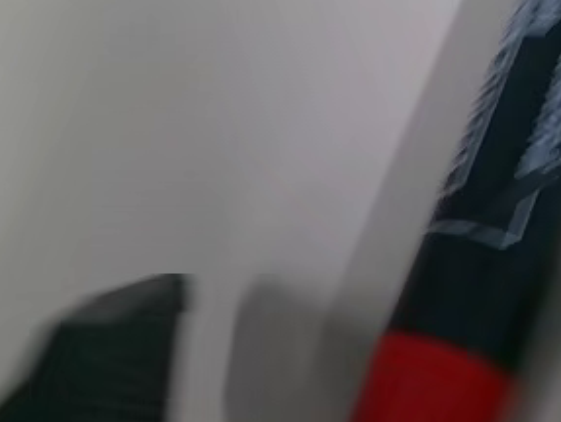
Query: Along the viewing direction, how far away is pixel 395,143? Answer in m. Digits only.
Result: 0.120
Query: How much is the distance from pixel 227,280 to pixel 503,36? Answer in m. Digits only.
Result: 0.054
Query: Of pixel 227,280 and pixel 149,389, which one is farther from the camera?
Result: pixel 227,280
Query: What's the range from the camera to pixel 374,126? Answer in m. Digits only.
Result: 0.122
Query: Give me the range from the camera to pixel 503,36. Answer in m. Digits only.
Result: 0.110
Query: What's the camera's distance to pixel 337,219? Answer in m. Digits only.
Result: 0.117
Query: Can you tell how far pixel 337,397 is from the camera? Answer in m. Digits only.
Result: 0.106
